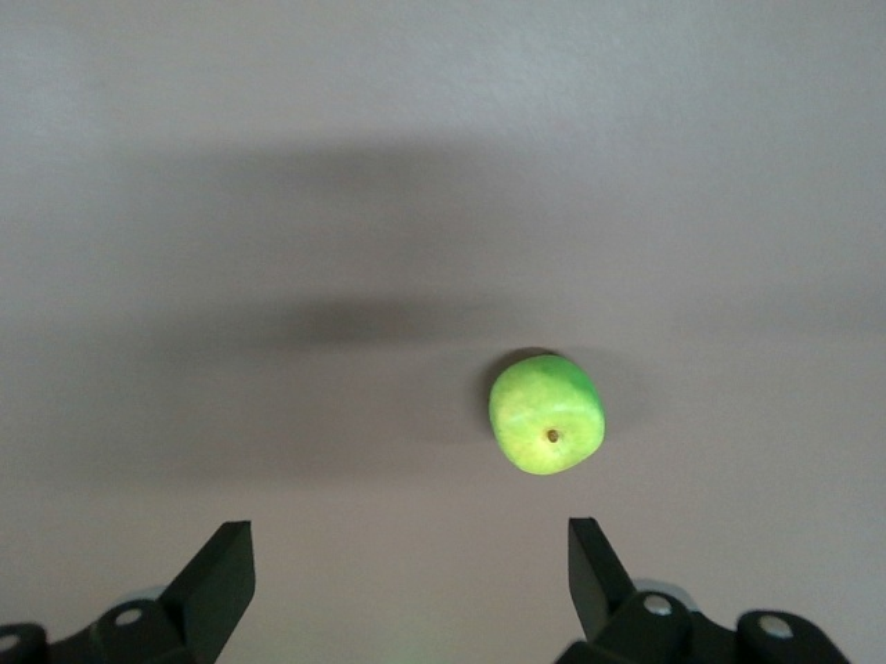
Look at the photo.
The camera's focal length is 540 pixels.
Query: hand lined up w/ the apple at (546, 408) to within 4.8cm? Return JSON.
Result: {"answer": false}
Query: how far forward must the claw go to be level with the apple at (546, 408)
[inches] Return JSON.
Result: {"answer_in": 7.4}
